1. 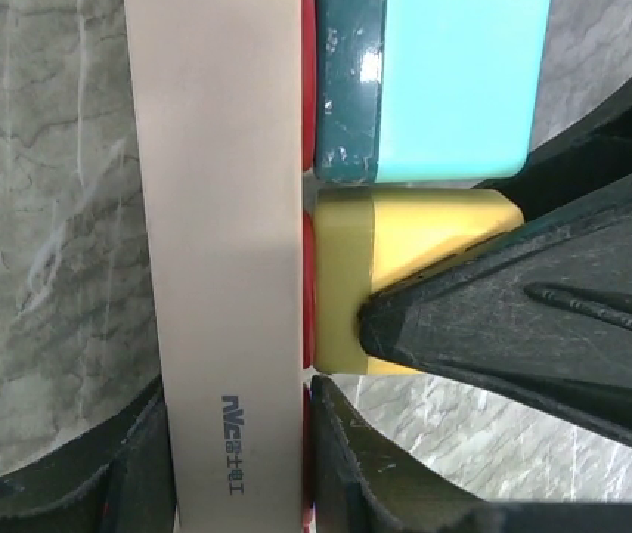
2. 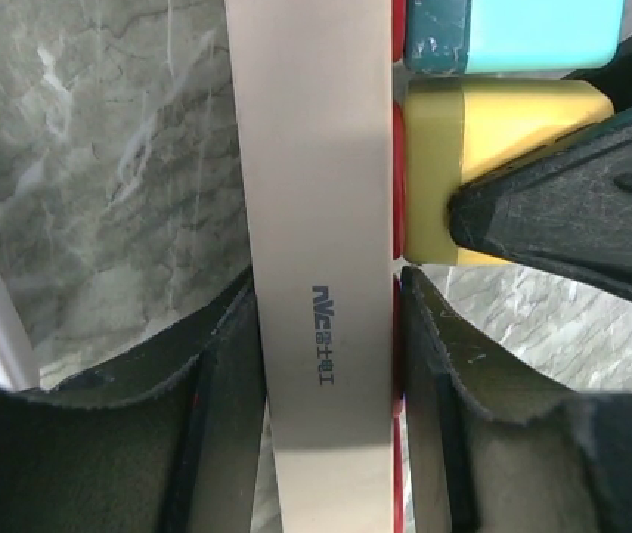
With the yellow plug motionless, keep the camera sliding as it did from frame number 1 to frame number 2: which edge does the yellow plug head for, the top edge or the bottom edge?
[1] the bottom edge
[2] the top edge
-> 2
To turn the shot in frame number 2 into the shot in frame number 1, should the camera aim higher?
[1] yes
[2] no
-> 1
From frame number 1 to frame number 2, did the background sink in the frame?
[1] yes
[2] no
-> 2
